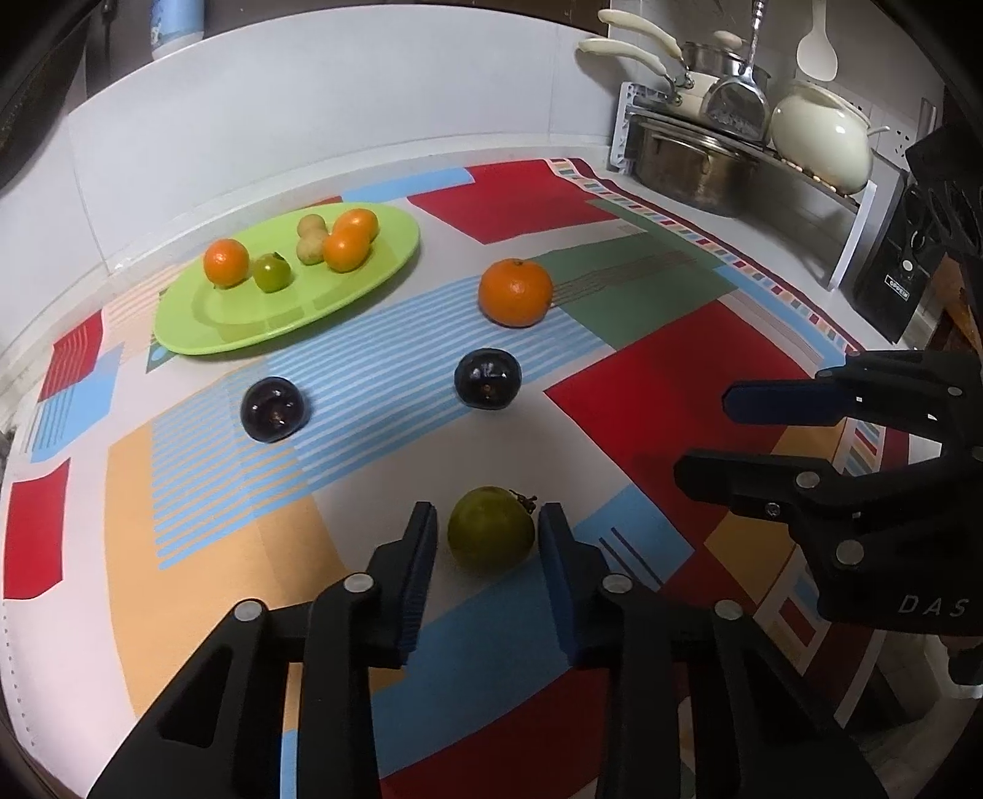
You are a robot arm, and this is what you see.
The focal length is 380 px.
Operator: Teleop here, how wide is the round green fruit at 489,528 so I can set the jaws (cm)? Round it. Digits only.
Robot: 3
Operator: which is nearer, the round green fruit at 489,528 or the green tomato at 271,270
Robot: round green fruit
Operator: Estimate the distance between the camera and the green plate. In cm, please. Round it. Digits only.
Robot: 20
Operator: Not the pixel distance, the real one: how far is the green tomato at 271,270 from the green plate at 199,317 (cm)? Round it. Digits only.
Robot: 6
